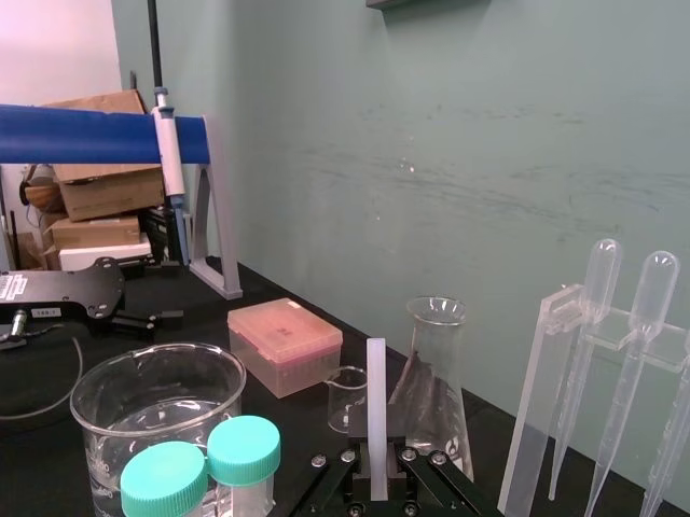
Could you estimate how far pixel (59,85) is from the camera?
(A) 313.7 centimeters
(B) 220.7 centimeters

(B) 220.7 centimeters

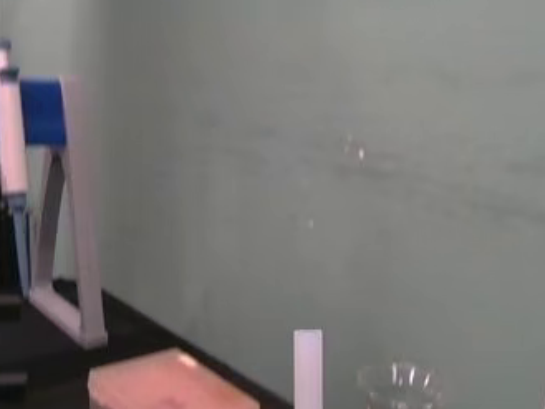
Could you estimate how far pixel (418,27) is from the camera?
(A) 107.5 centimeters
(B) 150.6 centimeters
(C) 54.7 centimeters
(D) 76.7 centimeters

(D) 76.7 centimeters

